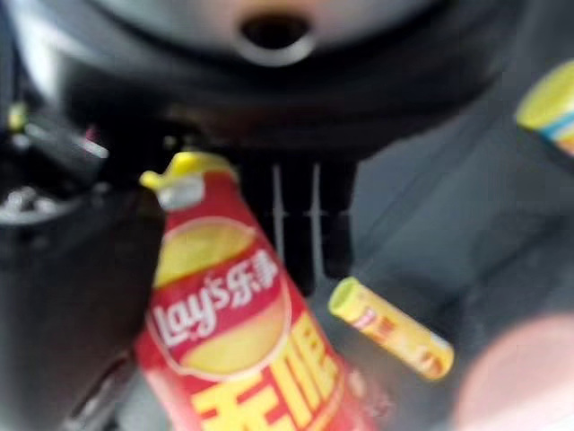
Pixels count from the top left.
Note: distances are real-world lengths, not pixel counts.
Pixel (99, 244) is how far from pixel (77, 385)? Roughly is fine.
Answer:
~4 cm
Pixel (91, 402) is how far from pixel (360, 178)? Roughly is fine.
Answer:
~45 cm
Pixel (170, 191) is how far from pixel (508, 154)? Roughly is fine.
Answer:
~48 cm
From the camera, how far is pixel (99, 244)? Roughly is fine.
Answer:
It's about 7 cm away.
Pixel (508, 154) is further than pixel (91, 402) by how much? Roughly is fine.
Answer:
That's about 32 cm.
